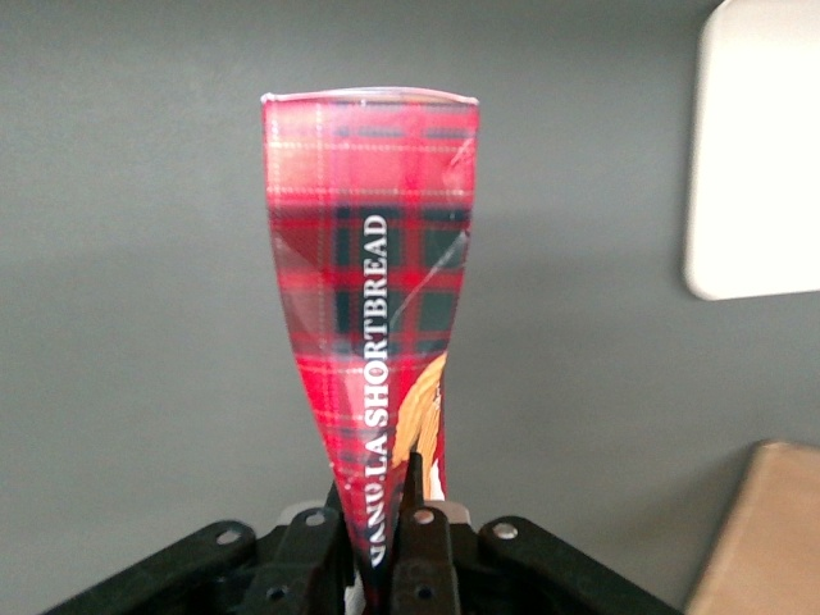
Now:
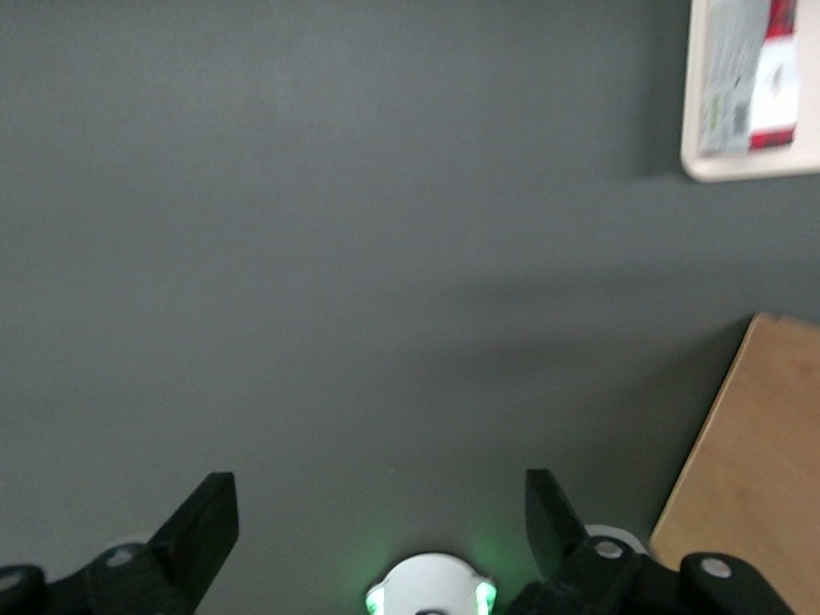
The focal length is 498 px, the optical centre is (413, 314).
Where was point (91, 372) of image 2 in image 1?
out of view
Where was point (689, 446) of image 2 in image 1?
[698, 587]
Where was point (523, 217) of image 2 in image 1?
[505, 346]
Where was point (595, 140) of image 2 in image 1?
[585, 257]
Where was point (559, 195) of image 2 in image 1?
[546, 320]
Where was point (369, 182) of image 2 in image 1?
hidden
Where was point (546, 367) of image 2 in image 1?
[536, 513]
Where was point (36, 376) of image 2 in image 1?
out of view
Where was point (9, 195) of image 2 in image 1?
out of view
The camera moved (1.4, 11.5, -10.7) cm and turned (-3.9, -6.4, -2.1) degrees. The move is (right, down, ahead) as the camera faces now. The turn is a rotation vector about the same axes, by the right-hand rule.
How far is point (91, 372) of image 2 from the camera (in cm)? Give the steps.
Match in image 1: out of view, so can't triangulate
Depth by eye ≈ 63.2 cm
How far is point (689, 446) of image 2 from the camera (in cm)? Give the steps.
Match in image 1: (698, 587)
Lens distortion: small
Corrected for the turn = (698, 587) rotated by (3.9, 6.4, 2.1) degrees = (755, 574)
Shift in y = 574 - 446 = 128 px
Pixels from centre = 574 - 314 = 260 px
Depth = (focal length · move down - pixels from centre · move ahead) / shift = (498 · 11.5 - 260 · (-10.7)) / 128 = (5727 - (-2782)) / 128 = 8509 / 128 = 66.5 cm
